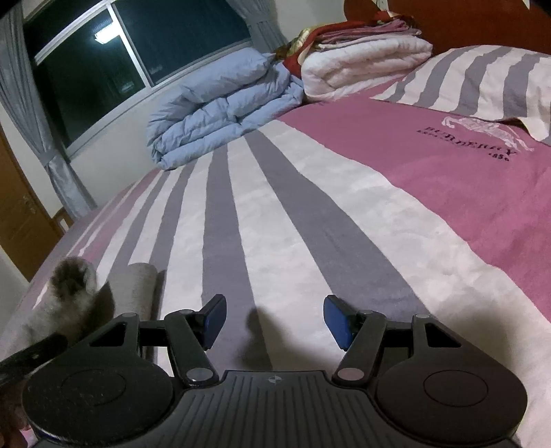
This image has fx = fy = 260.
Of the white quilt near <362, 65> and the grey pants near <136, 286>, the one sitting further away is the white quilt.
The distance from the camera to the point at <438, 158> is 25.1 cm.
Judging by eye, the point at <423, 231> is 18.3 cm from the camera.
The distance between the lens and the folded pale blue duvet near <220, 107> is 71.2 cm.
The camera depth at the point at <422, 224> is 18.9 cm.
From where the picture was taken, the point at <456, 263> is about 14.8 cm away.
The range from the camera to the point at <405, 91> is 45.7 cm.
A string stretched from the white quilt near <362, 65> to the point at <197, 327> would measure 84.2 cm.
